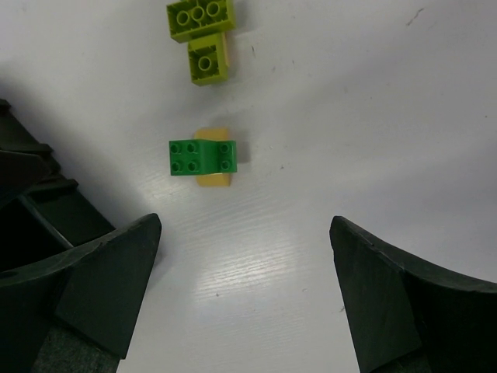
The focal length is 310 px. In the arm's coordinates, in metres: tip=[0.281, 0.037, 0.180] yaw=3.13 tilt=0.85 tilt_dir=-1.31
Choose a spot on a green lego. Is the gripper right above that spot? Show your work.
Green lego: pixel (202, 158)
Where the gripper would land: (300, 192)
Gap right in the image: about -0.075 m
Gap up in the image: about 0.034 m
Image right, in the arm's axes = (cos(yaw), sin(yaw)) = (cos(3.13), sin(3.13)) = (-1.000, 0.012)
Image up, in the arm's axes = (-sin(yaw), cos(yaw)) = (-0.012, -1.000)
Move = gap right * image right + gap up * image up = -0.075 * (-1.000, 0.012) + 0.034 * (-0.012, -1.000) = (0.075, -0.035) m
Goal = tip + move = (0.281, 0.037) + (0.075, -0.035) = (0.356, 0.002) m
Length of the move = sqrt(0.075^2 + (-0.035)^2) = 0.083 m
Lined up (within 0.02 m)? 0.083 >= 0.02, so no
